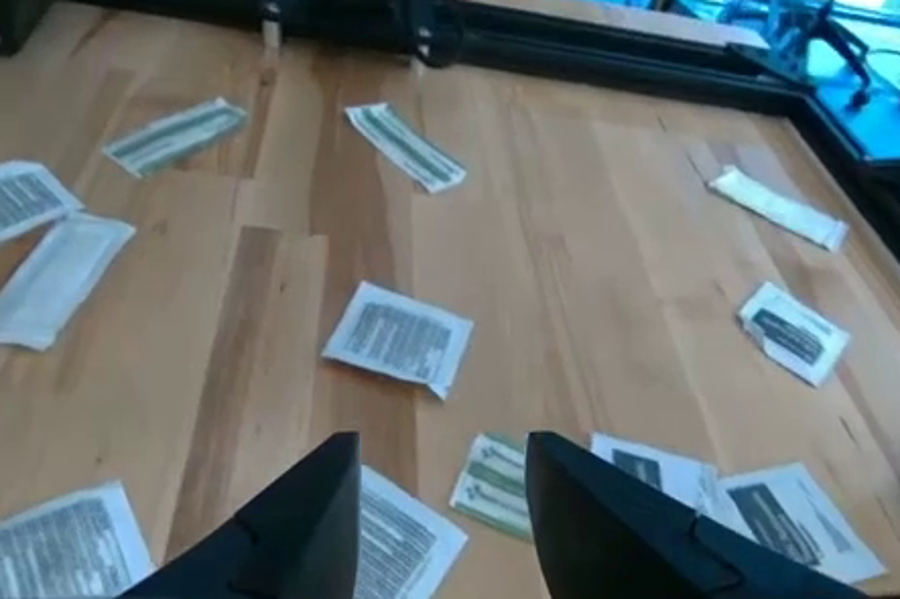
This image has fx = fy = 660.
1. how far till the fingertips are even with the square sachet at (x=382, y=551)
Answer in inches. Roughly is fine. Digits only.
4
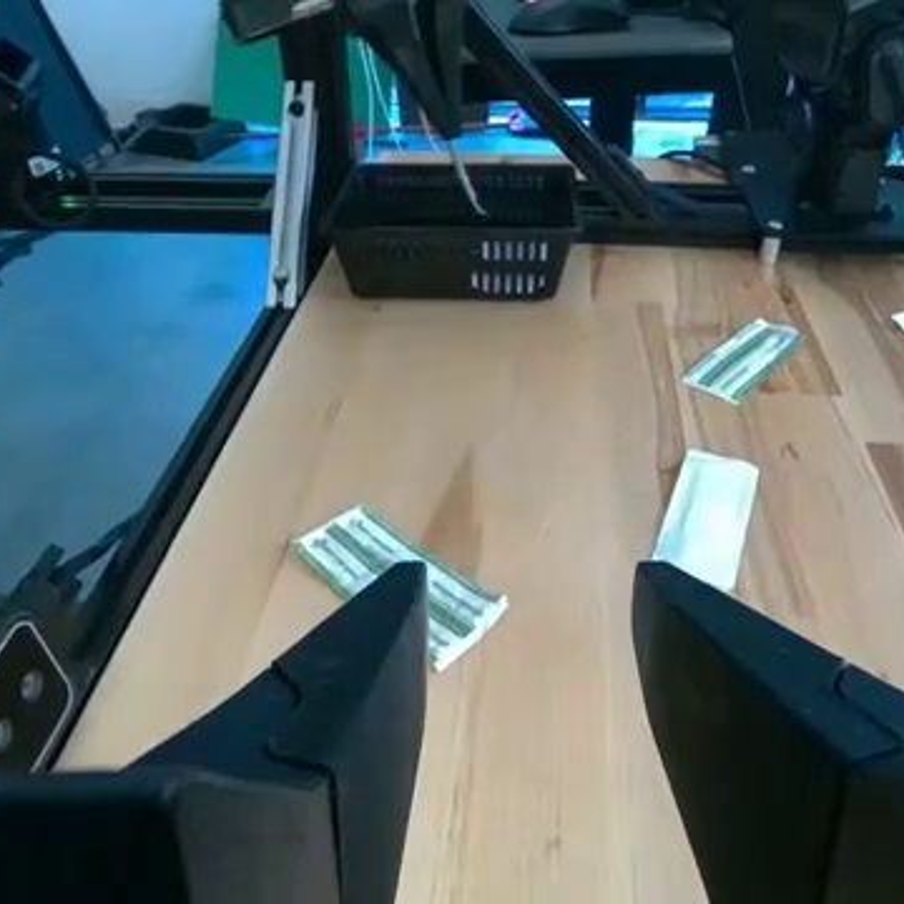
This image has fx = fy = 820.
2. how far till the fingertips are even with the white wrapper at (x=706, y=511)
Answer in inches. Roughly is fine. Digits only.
9
